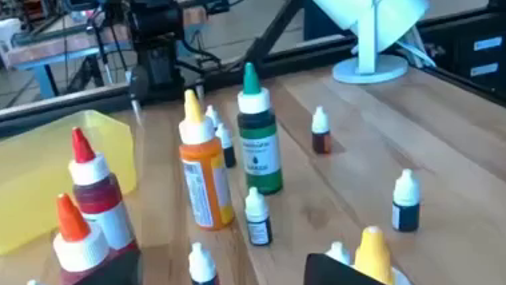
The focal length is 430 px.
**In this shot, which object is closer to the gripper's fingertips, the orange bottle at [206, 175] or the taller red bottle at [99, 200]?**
The taller red bottle

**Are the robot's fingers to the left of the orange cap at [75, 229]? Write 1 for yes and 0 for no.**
0

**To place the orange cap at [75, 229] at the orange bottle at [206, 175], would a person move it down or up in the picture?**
Up

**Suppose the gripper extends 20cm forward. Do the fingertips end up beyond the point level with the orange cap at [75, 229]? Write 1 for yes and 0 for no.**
1

